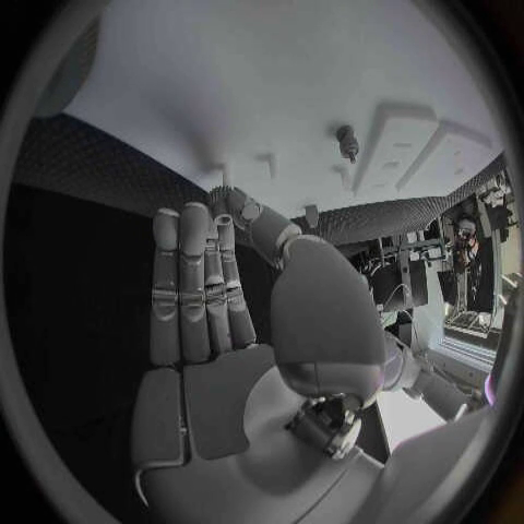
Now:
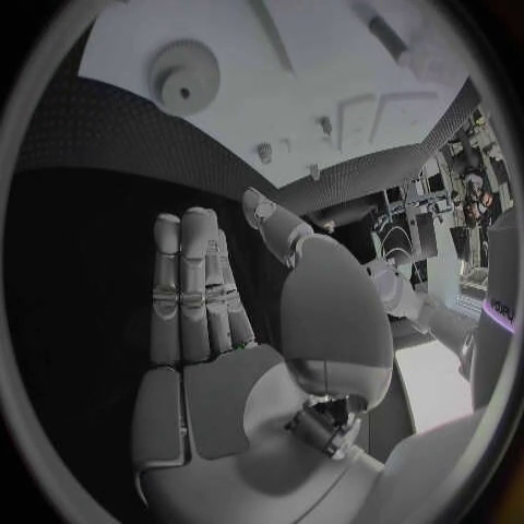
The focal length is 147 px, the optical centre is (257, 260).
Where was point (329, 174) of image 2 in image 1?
[327, 218]
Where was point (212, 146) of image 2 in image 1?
[137, 158]
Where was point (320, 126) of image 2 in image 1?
[335, 142]
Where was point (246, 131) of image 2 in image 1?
[187, 130]
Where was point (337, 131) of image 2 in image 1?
[362, 159]
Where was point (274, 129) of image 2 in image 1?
[246, 131]
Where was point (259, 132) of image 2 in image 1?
[215, 135]
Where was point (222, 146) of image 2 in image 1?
[153, 158]
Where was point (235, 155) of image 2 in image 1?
[181, 175]
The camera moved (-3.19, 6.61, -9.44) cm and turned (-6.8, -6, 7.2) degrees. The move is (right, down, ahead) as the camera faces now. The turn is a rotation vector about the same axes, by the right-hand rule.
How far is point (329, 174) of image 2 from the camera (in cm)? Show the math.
Match in image 1: (327, 218)
Lens distortion: too large to triangulate
Estimated depth ≈ 33.7 cm
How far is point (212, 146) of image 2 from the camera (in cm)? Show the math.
Match in image 1: (137, 158)
Lens distortion: too large to triangulate
Estimated depth ≈ 18.1 cm
